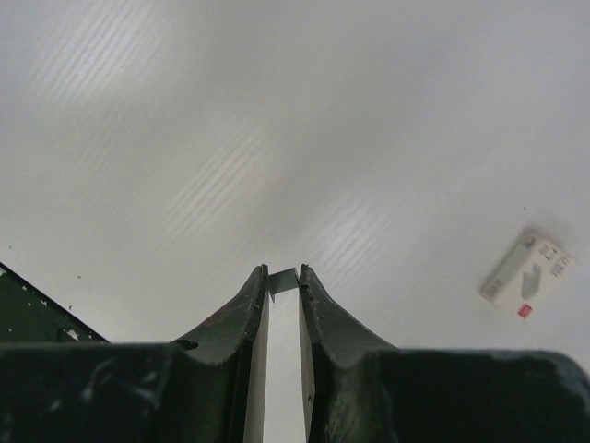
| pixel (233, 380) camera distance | 4.4 cm. |
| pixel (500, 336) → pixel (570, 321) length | 5.0 cm. |
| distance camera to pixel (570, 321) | 25.4 cm. |
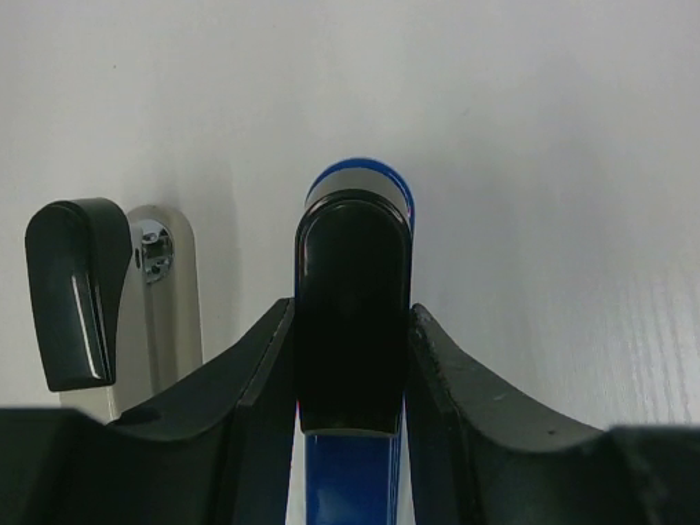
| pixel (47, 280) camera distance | 17.6 cm. |
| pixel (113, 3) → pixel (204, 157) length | 9.6 cm. |
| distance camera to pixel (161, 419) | 7.1 cm. |
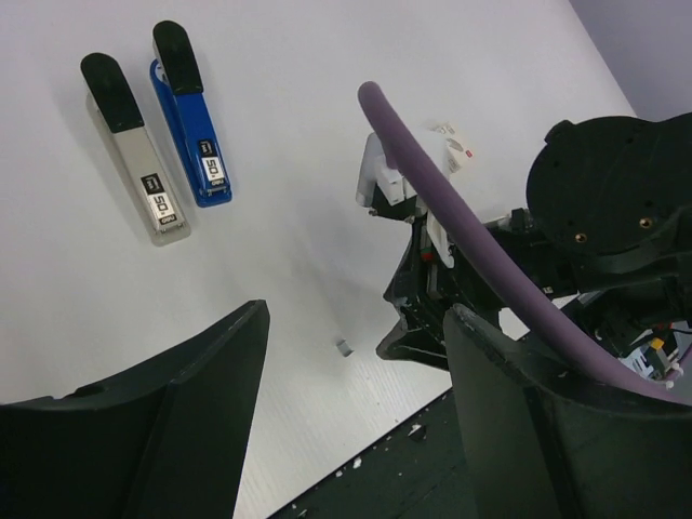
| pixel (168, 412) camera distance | 7.4 cm. |
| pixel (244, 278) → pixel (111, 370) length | 12.5 cm. |
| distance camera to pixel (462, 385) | 12.4 cm. |
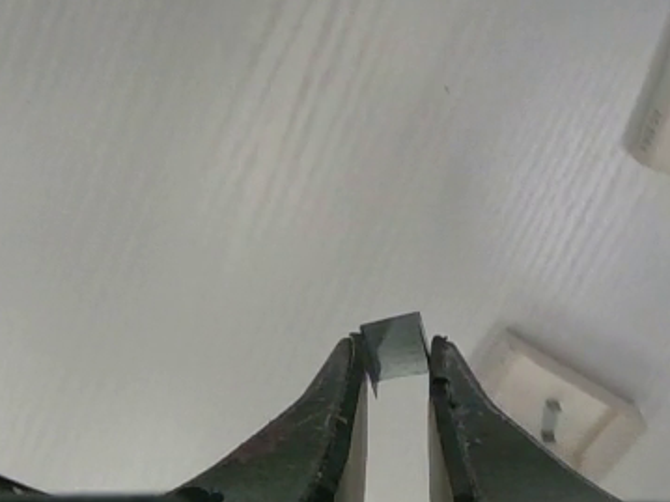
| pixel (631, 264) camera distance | 22.0 cm. |
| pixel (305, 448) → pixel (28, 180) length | 18.1 cm. |
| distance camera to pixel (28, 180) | 23.8 cm. |
